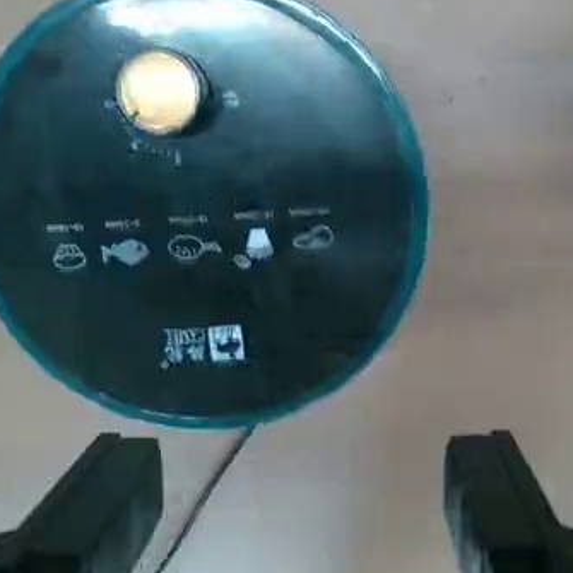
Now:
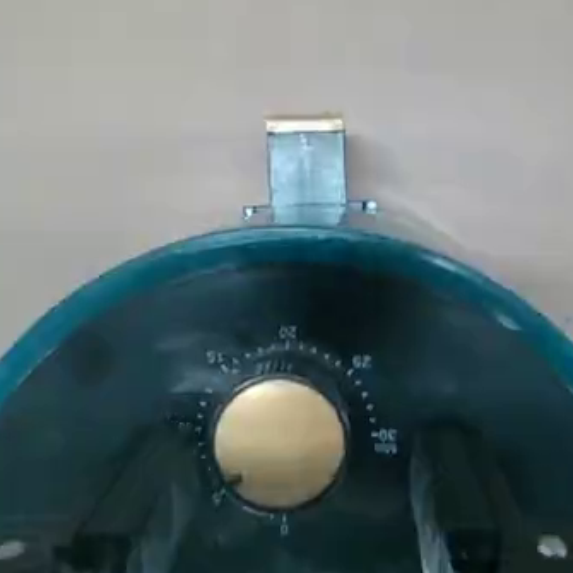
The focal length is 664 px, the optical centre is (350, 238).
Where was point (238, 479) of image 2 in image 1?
[136, 113]
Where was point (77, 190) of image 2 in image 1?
hidden
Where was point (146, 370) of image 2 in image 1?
[80, 67]
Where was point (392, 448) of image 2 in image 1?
[235, 102]
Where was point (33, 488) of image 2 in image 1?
[23, 150]
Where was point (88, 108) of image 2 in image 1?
out of view
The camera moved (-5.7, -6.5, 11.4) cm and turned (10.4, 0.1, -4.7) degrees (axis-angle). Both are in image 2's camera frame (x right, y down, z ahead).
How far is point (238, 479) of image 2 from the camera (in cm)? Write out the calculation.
In image 1: (136, 113)
Lens distortion: small
Corrected for the turn = (136, 113) rotated by (-10.4, -0.1, 4.7) degrees = (145, 218)
Disparity in y = 218 - 479 = -261 px
Pixels from centre = 218 - 238 = -20 px
Depth = (focal length · move down - pixels from centre · move ahead) / disparity = (664 · (-6.5) - (-20) · 11.4) / (-261) = (-4316 - (-228)) / (-261) = -4088 / (-261) = 15.7 cm
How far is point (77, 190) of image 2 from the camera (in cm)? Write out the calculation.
In image 1: hidden, so can't triangulate
Depth ≈ 43.2 cm
